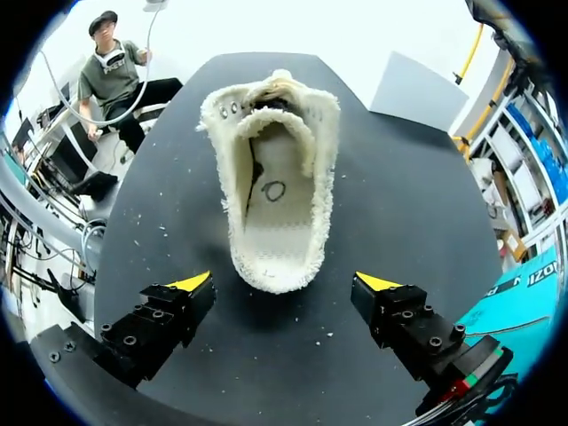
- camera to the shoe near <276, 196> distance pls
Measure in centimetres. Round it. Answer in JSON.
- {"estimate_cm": 18}
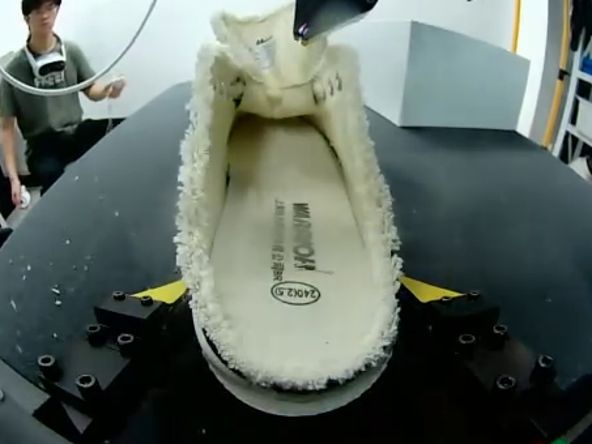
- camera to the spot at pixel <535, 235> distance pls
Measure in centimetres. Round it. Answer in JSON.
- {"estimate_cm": 16}
